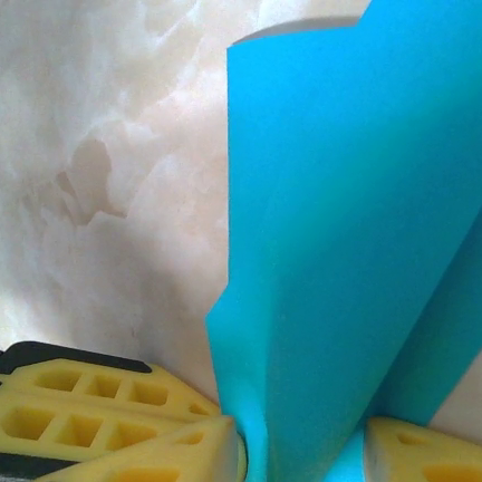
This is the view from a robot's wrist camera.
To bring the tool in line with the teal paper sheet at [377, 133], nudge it right.
